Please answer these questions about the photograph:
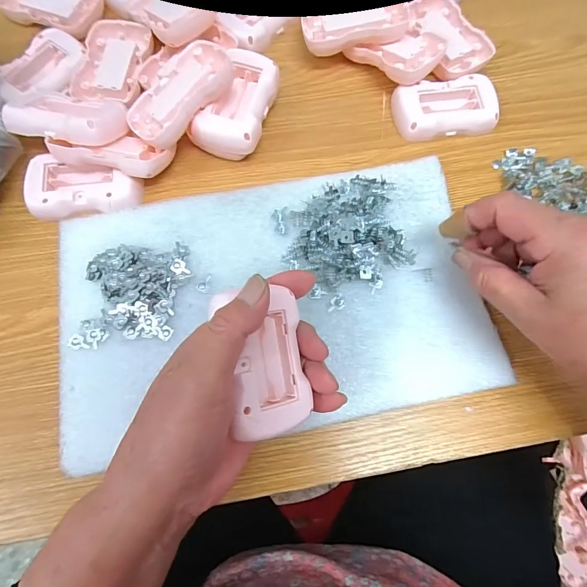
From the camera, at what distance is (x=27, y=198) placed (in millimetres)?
287

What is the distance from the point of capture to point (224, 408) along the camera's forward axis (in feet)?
0.585

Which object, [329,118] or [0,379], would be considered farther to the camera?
[329,118]

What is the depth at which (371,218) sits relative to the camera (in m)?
0.279

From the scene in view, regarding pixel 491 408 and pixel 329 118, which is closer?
pixel 491 408

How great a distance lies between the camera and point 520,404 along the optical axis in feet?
0.865

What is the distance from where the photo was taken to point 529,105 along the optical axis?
340 millimetres

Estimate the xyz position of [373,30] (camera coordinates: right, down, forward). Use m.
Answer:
(0.066, -0.219, 0.309)

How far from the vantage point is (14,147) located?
29.9cm

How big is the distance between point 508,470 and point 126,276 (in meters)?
0.423

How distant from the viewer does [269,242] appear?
284 millimetres

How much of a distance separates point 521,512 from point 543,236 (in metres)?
0.329

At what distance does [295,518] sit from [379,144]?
0.471 m

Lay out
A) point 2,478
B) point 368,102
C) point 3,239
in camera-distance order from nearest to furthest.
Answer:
point 2,478 < point 3,239 < point 368,102

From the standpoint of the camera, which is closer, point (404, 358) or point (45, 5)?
point (404, 358)

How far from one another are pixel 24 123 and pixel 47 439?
0.233m

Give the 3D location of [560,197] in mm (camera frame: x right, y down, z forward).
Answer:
(216, -78, 300)

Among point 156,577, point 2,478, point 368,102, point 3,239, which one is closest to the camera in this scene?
point 156,577

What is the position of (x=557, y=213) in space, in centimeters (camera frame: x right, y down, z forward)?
(13.9, -4.2, 19.5)

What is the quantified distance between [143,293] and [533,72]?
400 mm

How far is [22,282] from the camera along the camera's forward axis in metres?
0.284

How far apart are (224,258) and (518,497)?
387 millimetres

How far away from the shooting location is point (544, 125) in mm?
332
